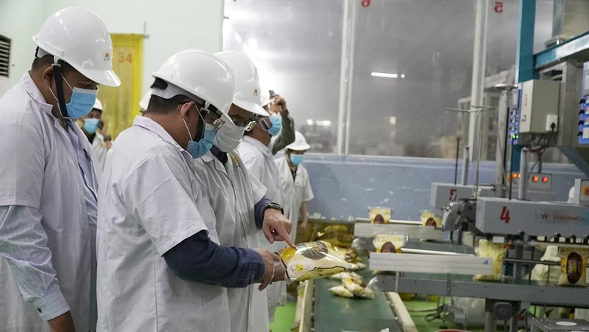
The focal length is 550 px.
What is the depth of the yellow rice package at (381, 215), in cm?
519.1
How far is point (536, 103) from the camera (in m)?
3.654
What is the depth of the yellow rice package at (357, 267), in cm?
486.9
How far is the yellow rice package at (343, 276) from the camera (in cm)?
433.6
